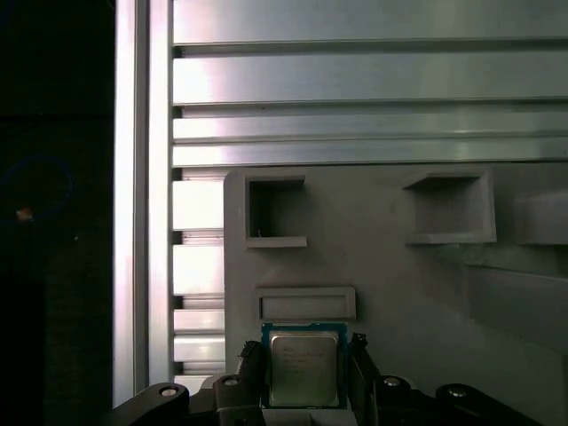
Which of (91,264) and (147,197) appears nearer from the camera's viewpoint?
(147,197)

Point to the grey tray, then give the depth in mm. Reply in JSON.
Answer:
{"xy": [399, 294], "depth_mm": 209}

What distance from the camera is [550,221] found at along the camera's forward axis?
7.38 inches

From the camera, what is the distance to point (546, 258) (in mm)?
210

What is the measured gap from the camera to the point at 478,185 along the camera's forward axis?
0.178 meters

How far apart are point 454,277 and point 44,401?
1.281 metres

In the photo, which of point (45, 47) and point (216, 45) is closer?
point (216, 45)

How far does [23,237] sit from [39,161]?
0.241 m

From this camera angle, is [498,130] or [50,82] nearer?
[498,130]

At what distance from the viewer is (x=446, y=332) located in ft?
0.681

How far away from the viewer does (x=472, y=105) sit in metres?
0.224

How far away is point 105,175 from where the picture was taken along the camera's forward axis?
1093 millimetres

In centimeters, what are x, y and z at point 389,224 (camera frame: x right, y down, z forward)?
(6.4, 0.4, 21.2)

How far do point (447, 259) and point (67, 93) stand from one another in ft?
4.171

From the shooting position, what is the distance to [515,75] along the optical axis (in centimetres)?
22.4

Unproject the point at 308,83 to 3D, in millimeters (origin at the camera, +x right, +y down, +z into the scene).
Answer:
(16, -86, 225)

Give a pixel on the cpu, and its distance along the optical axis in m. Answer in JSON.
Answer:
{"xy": [303, 368], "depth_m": 0.152}

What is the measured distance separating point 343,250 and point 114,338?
0.495 ft

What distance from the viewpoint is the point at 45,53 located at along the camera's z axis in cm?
112.4
